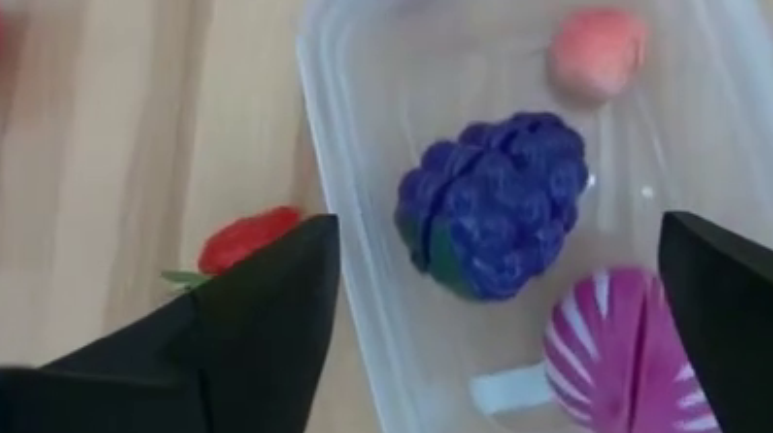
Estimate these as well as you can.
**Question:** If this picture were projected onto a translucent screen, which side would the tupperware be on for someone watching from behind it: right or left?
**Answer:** left

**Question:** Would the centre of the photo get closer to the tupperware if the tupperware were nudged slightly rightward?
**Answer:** no

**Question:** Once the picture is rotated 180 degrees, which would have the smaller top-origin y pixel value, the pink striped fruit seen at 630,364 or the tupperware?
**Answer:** the pink striped fruit

